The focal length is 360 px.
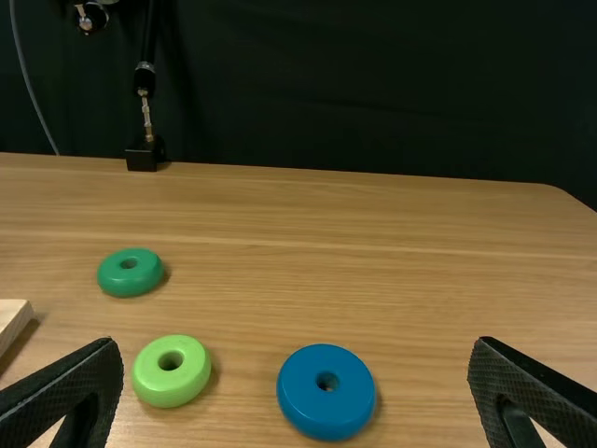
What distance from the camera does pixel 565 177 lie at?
0.691 m

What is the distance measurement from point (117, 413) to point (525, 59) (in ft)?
2.433

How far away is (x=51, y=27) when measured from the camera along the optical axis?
595 mm

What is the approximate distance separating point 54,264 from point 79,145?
424 mm

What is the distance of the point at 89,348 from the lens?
0.276ft

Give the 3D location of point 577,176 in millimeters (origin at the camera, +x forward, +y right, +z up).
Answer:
(690, 549, 94)

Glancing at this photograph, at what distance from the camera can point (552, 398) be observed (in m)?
0.064

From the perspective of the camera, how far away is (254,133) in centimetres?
69.3

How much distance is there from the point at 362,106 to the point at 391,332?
1.517 ft

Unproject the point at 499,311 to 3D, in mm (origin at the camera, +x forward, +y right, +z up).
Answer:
(344, 198, -82)

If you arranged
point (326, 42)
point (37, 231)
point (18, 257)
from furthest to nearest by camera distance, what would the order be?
1. point (326, 42)
2. point (37, 231)
3. point (18, 257)

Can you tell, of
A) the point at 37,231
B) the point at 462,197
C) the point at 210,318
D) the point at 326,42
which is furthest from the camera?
the point at 326,42

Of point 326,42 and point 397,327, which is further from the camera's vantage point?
point 326,42

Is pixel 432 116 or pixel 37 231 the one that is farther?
pixel 432 116

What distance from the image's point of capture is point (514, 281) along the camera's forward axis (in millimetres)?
385

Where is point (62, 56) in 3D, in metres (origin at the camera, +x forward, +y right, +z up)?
(0.618, -0.399, 0.293)

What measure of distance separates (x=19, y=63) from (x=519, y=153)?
2.997 feet

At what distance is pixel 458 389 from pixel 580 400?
24.0 cm

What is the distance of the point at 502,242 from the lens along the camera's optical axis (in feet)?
1.487

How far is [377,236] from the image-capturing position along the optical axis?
447mm

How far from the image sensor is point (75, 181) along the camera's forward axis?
53.2cm

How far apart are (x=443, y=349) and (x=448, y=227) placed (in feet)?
0.722

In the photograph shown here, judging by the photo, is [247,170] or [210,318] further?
[247,170]
